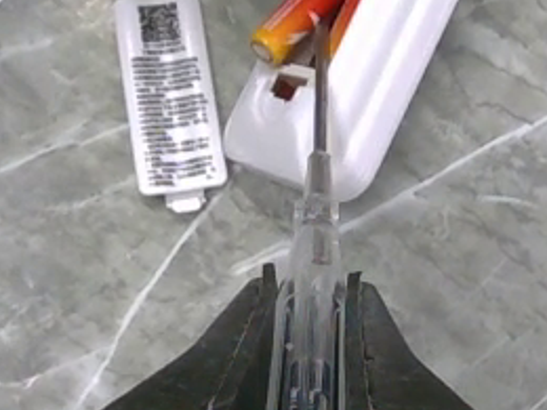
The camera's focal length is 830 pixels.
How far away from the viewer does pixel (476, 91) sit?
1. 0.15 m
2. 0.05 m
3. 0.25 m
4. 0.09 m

3

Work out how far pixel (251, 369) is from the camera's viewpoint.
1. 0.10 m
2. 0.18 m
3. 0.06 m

1

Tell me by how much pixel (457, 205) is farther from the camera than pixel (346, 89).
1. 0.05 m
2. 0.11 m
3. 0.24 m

1

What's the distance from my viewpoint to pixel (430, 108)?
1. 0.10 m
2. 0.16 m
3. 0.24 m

3

